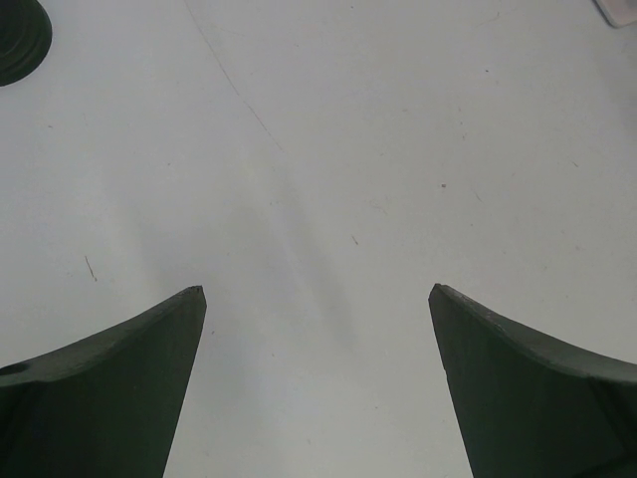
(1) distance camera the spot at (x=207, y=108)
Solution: Depth: 38.4 centimetres.
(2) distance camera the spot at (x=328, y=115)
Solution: Depth: 39.1 centimetres.
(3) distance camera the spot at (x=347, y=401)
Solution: Depth: 34.0 centimetres.
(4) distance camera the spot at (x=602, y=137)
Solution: Depth: 40.6 centimetres.
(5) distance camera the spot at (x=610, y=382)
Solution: Depth: 5.7 centimetres.
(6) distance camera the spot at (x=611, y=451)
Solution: Depth: 6.1 centimetres.
